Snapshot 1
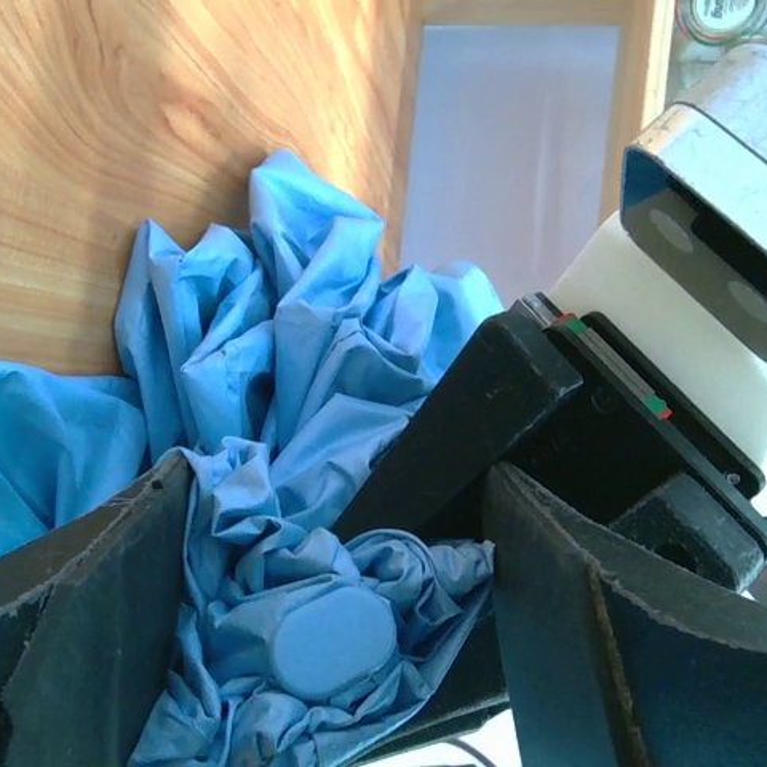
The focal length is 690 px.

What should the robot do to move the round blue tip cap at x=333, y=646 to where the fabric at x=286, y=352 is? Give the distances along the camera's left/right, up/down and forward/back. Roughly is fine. left 15 mm, then up 55 mm, then forward 86 mm
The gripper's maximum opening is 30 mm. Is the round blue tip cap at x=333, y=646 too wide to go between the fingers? nope
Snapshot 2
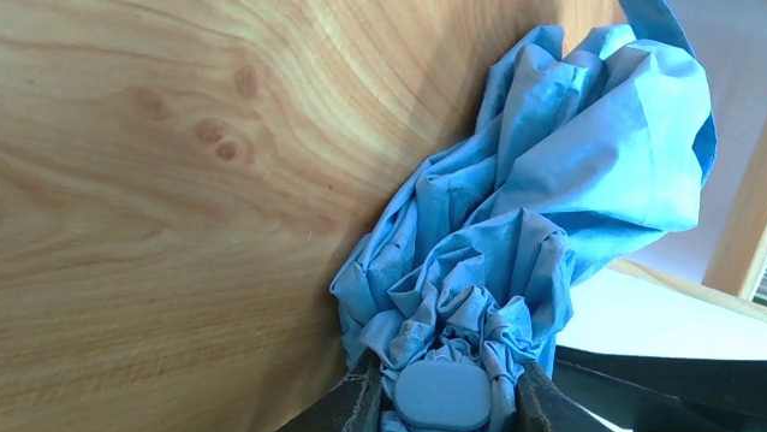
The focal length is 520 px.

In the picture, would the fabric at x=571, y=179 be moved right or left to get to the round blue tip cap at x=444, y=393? left
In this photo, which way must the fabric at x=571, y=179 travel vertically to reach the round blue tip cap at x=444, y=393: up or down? down
